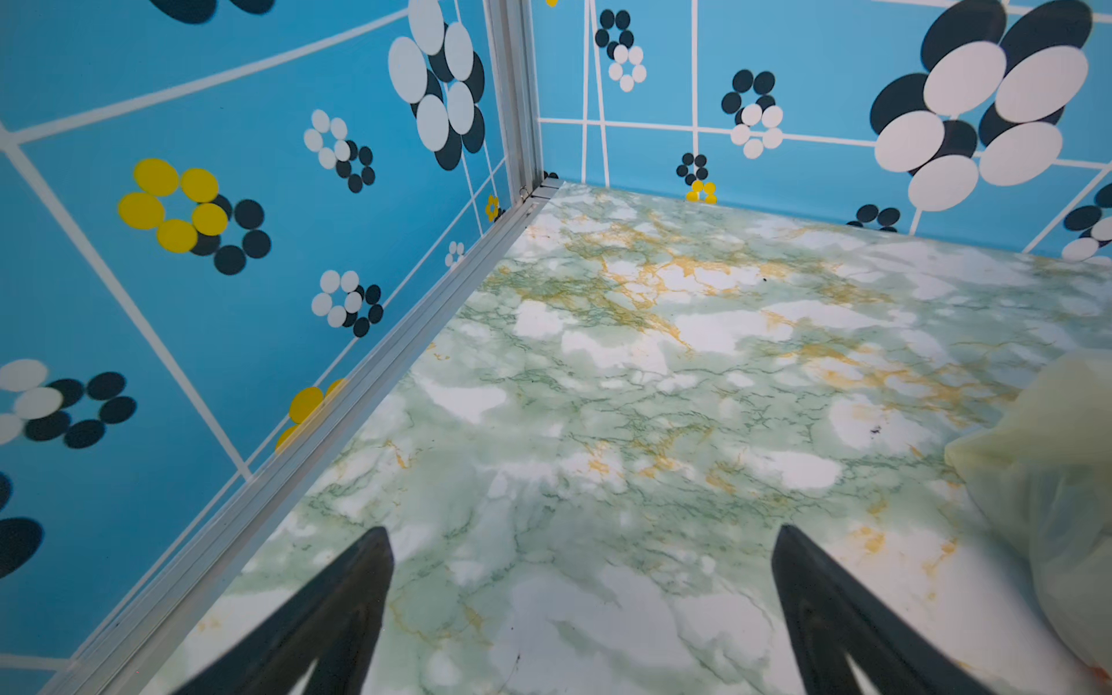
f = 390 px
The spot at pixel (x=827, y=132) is 70 mm above the table.
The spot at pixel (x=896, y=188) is 24 mm above the table.
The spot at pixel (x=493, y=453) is 0 mm above the table.
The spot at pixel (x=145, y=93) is 172 mm above the table.
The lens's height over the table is 224 mm.
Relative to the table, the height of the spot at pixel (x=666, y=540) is 0 mm.
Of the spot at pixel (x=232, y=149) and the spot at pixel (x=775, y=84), the spot at pixel (x=232, y=149) is higher.
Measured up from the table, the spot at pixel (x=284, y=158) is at 123 mm.
